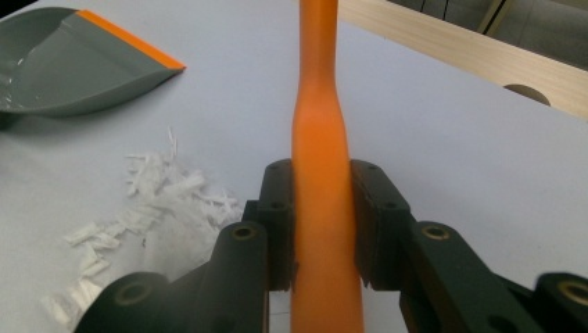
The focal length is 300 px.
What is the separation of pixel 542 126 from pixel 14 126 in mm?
473

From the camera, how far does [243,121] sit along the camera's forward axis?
27.1cm

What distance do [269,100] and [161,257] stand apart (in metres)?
0.16

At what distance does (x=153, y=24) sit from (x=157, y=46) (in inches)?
1.74

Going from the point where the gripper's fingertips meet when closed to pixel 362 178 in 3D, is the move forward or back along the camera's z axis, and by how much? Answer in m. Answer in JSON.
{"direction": "back", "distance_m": 0.021}

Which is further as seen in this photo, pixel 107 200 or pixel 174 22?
pixel 174 22

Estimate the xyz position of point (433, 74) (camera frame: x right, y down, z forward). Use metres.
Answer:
(0.139, -0.091, 0.298)

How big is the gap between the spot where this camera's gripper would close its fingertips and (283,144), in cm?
14.7

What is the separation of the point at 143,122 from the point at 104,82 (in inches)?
2.77

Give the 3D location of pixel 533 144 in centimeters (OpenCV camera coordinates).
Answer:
(20.2, -1.8, 25.1)

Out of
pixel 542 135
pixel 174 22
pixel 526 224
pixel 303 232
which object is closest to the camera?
pixel 303 232

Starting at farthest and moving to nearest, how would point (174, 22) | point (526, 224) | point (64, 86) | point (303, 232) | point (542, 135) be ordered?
point (174, 22)
point (64, 86)
point (542, 135)
point (526, 224)
point (303, 232)

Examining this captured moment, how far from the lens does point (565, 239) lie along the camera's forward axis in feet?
0.69

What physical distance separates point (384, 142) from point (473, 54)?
19.0cm

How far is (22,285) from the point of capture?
20.1 centimetres

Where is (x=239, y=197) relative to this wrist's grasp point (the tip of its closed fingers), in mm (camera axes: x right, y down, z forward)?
(-50, 18, 119)

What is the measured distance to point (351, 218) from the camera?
0.09m

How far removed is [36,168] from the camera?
250 millimetres

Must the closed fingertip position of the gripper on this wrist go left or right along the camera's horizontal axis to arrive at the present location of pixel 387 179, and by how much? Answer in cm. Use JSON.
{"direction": "right", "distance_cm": 1.9}

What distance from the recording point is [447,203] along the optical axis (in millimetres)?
226

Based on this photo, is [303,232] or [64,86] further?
[64,86]

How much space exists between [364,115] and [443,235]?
0.703 ft

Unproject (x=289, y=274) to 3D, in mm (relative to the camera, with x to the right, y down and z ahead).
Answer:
(-1, 29, 80)

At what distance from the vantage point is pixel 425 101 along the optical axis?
0.28m

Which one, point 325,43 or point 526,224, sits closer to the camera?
point 325,43

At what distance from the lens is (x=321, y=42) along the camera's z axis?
0.10 metres

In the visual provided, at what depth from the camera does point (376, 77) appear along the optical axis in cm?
29.7
